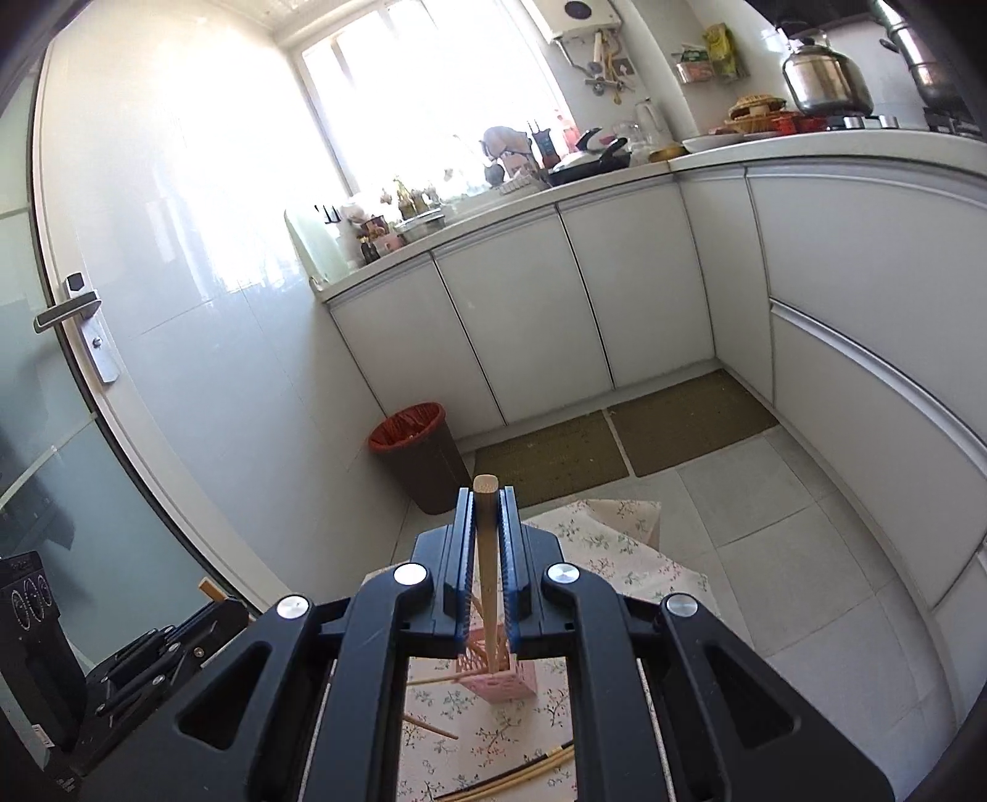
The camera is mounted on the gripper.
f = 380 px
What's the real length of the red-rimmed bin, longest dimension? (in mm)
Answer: 368 millimeters
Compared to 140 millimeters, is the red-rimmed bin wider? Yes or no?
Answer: yes
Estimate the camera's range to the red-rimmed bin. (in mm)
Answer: 1076 millimeters
